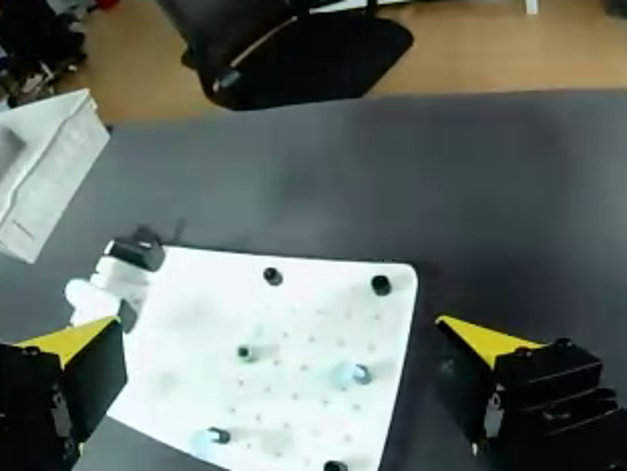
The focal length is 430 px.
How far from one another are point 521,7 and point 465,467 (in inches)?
75.62

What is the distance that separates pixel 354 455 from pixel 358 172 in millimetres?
224

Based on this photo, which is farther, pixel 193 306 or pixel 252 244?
pixel 252 244

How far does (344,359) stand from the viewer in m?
0.263

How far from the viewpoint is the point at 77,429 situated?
2.88 inches

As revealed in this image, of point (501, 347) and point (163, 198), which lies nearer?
point (501, 347)

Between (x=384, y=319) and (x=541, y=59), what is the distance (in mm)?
1511

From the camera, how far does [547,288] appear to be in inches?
9.60

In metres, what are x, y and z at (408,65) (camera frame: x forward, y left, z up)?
(1.558, -0.385, 0.661)

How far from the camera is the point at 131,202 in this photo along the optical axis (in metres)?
0.439

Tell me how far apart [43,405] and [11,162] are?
0.780 metres

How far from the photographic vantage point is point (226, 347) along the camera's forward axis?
0.294m

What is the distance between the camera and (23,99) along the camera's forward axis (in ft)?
10.205

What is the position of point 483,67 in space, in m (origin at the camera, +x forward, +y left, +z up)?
(1.419, -0.647, 0.610)

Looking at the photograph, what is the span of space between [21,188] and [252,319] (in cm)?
33.4

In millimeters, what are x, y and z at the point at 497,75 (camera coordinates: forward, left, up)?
(1374, -681, 562)

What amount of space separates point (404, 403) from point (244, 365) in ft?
0.363

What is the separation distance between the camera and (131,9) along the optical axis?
11.454 ft

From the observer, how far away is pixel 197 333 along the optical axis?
0.308 meters

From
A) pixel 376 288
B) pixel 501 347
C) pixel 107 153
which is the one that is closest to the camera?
pixel 501 347

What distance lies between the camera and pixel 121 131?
0.534m

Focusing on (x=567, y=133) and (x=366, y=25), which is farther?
(x=366, y=25)

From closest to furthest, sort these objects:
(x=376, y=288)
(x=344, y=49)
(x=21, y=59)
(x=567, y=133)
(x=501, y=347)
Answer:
(x=501, y=347) → (x=376, y=288) → (x=567, y=133) → (x=344, y=49) → (x=21, y=59)
